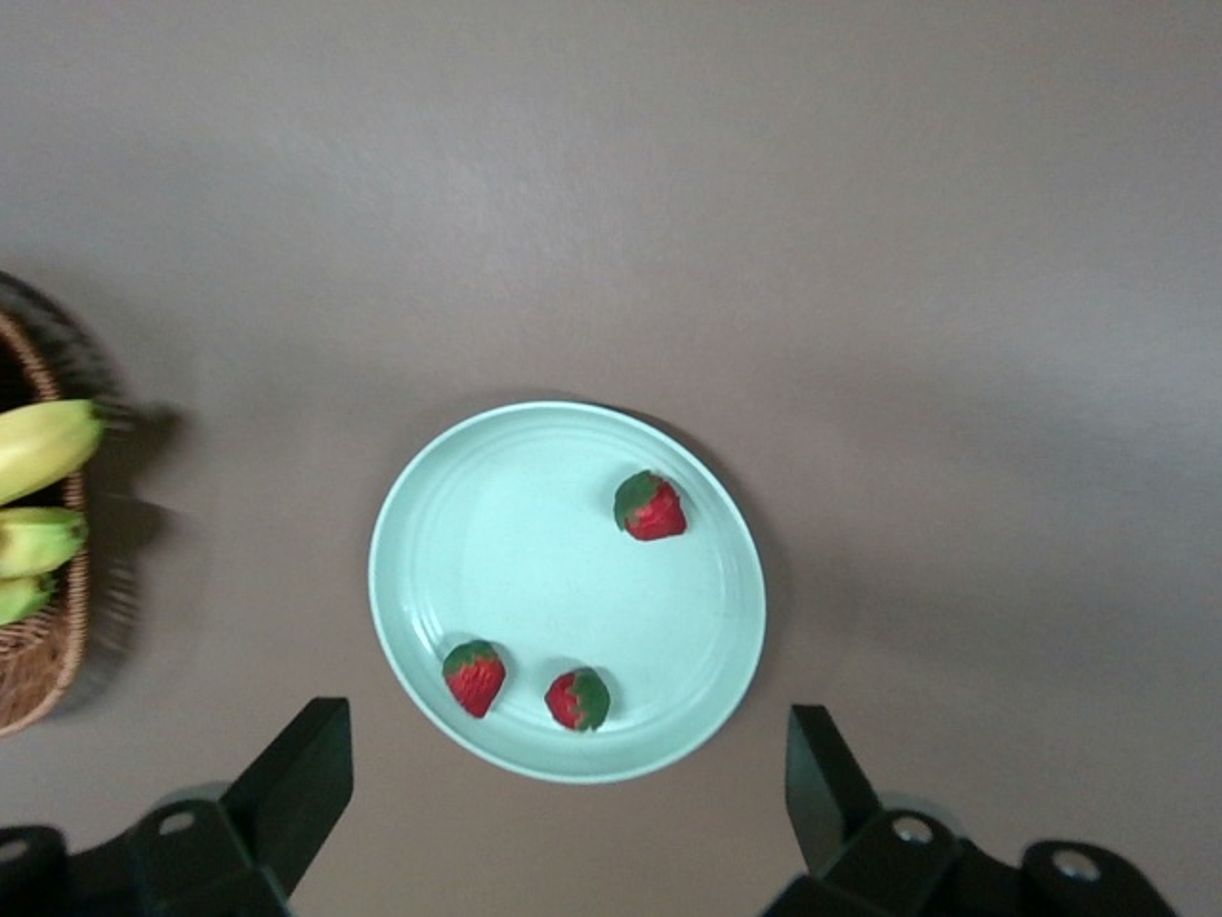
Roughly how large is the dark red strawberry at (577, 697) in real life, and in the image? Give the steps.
True size ~ 3.0 cm
Opposite edges: (565, 673), (593, 728)
Apparent size = sqrt((593 - 565)**2 + (728 - 673)**2) = 62 px
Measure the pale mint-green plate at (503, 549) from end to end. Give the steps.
True size ~ 19.7 cm
Opposite edges: (371, 592), (764, 592)
Apparent size = 764 - 371 = 393 px
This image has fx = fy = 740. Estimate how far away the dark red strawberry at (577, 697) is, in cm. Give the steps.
Distance = focal length * true size / apparent size = 740 * 3.0 / 62 = 35.8 cm
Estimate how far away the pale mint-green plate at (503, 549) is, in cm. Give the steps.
Distance = focal length * true size / apparent size = 740 * 19.7 / 393 = 37.1 cm
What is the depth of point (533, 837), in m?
0.425
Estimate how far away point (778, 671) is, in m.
0.379
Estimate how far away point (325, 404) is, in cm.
38.7
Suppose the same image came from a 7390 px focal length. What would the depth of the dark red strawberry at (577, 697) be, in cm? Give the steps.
Distance = focal length * true size / apparent size = 7390 * 3.0 / 62 = 357.6 cm
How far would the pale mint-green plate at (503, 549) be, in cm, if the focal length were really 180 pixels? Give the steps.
Distance = focal length * true size / apparent size = 180 * 19.7 / 393 = 9.0 cm
